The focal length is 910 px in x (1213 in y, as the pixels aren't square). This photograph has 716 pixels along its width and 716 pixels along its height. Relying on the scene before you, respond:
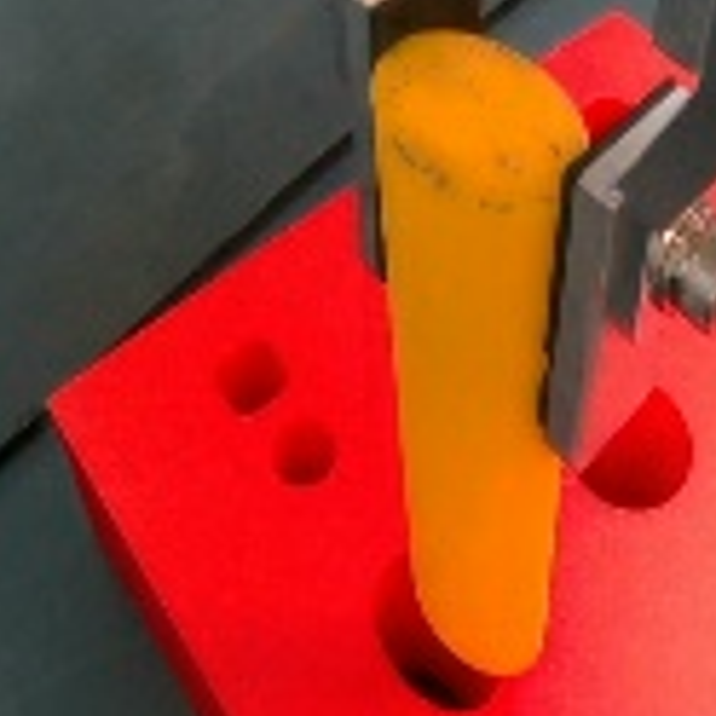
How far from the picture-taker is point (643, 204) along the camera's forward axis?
107 mm

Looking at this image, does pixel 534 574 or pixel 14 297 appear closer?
pixel 534 574

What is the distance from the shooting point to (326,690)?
0.684 feet

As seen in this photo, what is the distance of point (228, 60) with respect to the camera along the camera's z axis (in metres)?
0.348

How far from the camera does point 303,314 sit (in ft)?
0.880

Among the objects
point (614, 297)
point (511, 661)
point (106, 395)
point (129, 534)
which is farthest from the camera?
point (106, 395)

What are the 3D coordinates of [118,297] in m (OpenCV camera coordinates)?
(-0.082, -0.015, 0.323)

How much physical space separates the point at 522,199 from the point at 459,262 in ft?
0.041

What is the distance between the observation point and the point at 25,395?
0.306 meters

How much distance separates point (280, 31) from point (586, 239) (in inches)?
10.54

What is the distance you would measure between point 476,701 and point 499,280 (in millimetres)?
145

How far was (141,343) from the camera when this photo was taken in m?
0.264

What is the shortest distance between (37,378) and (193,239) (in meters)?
0.066

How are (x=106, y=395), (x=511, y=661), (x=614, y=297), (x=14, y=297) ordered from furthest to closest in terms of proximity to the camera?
(x=14, y=297) > (x=106, y=395) > (x=511, y=661) > (x=614, y=297)

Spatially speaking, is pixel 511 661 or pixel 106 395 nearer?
pixel 511 661

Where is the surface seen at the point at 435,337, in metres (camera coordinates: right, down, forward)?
(0.012, -0.002, 0.137)

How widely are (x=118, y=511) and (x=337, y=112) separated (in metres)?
0.178

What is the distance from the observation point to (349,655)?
0.699ft

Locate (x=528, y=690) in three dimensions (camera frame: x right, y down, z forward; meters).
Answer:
(0.040, 0.059, 0.206)

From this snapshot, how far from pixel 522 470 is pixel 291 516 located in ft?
0.322

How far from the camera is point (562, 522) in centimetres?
23.0

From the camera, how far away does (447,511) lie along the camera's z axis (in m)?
0.157

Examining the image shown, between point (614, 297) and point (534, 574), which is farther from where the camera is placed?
point (534, 574)
